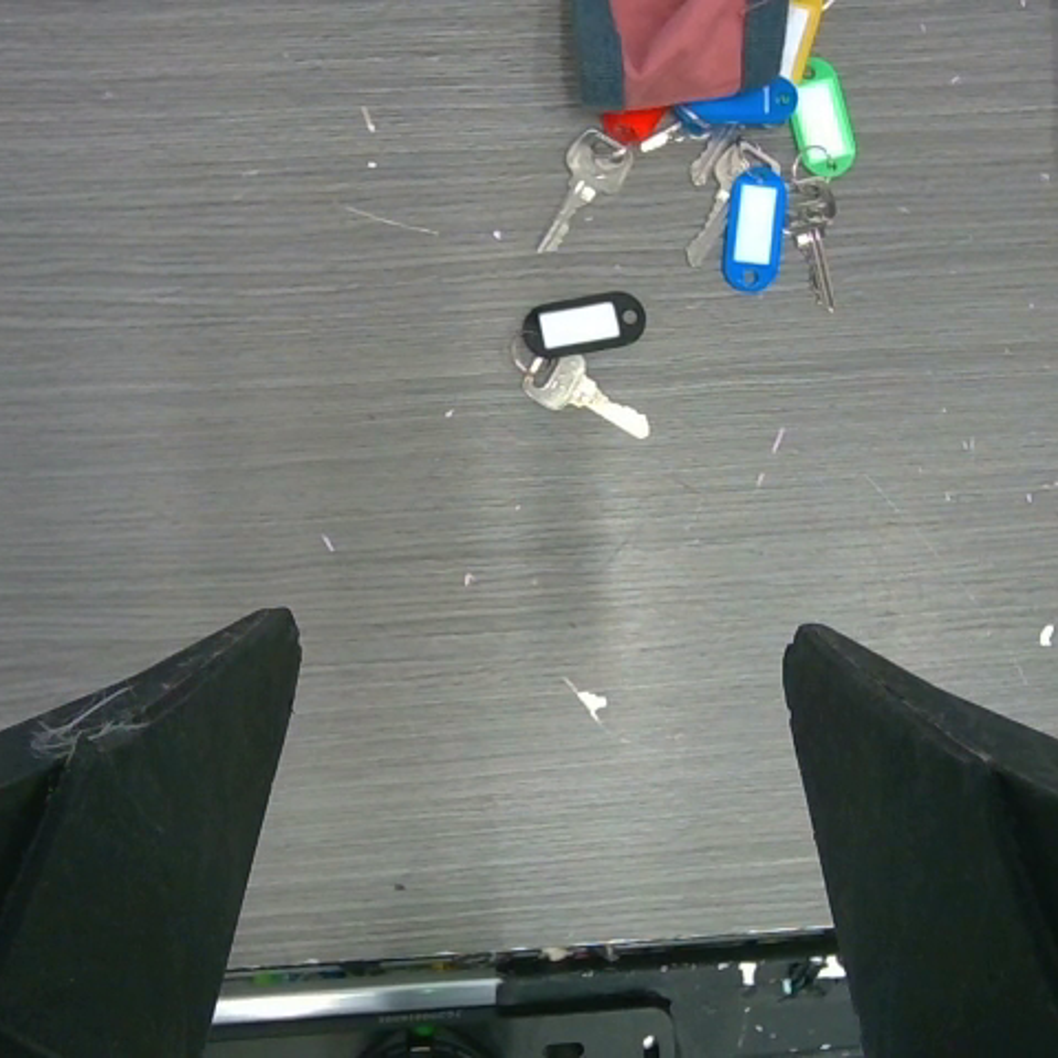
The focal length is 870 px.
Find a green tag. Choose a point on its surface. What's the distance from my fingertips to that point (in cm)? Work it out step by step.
Where the fingertips would meet: at (537, 631), depth ≈ 14.9 cm
Green tag: at (823, 126), depth ≈ 34.1 cm
Ahead = object depth − fingertip depth = 34.1 − 14.9 = 19.2 cm
Right of the fingertips ≈ 11.1 cm
Down from the fingertips ≈ -17.9 cm
Distance = √(ahead² + right² + down²) = √(19.2² + 11.1² + (-17.9)²) = 28.5 cm
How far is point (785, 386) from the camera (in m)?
0.35
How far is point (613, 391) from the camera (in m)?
0.34
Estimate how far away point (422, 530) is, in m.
0.34
